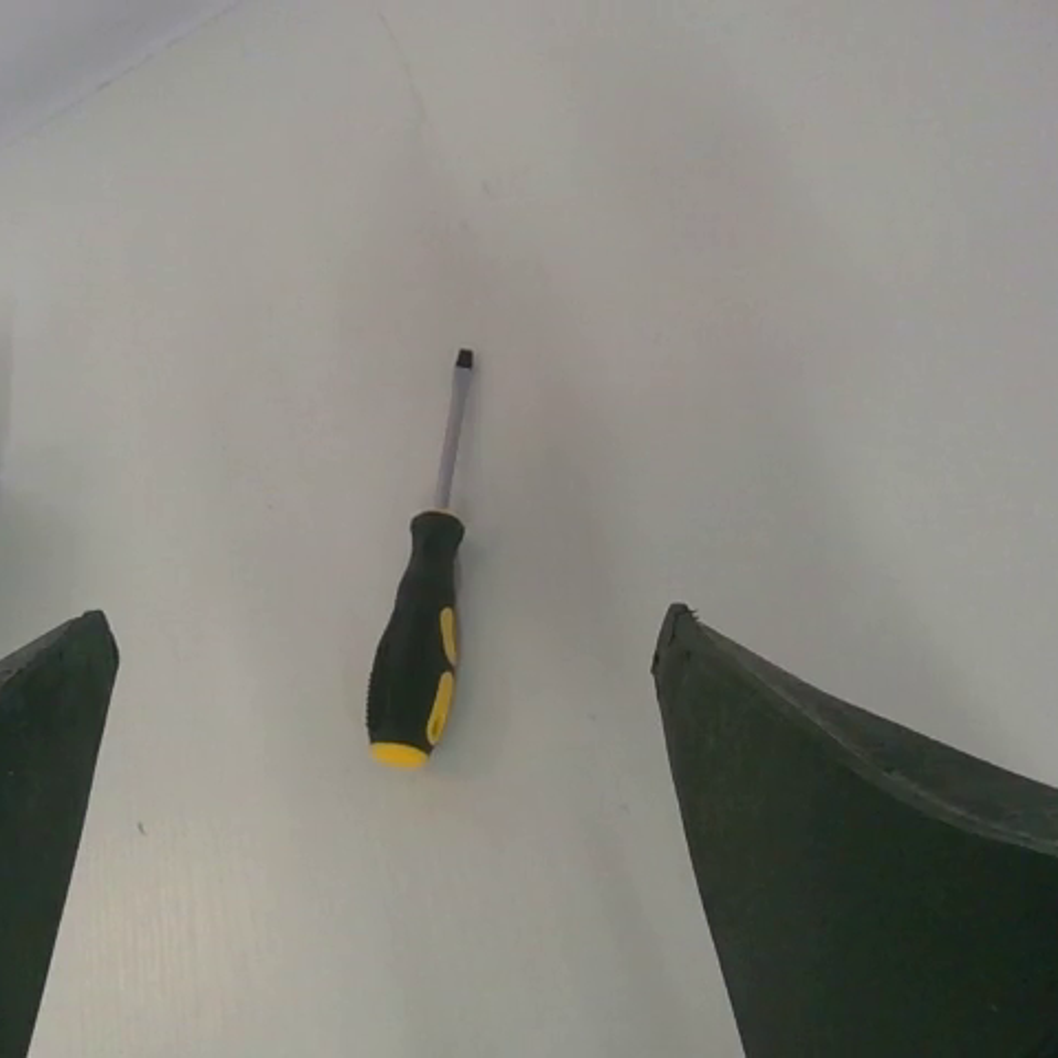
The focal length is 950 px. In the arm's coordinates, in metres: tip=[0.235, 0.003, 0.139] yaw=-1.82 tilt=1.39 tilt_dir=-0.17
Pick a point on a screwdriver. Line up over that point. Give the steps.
Screwdriver: pixel (422, 640)
Where the gripper would land: (582, 795)
Error right in the picture ≈ -0.041 m
Error up in the picture ≈ 0.046 m
Picture right, in the arm's axes = (cos(yaw), sin(yaw)) = (cos(-1.82), sin(-1.82)) = (-0.247, -0.969)
Picture up, in the arm's axes = (-sin(yaw), cos(yaw)) = (0.969, -0.247)
Move = error right · picture right + error up · picture up = -0.041 · (-0.247, -0.969) + 0.046 · (0.969, -0.247) = (0.055, 0.028) m
New position = tip + move = (0.235, 0.003) + (0.055, 0.028) = (0.290, 0.031) m
Distance to move = √(0.055² + 0.028²) = 0.062 m
Lined up to begin with (within 0.02 m)? 0.062 ≥ 0.02, so no
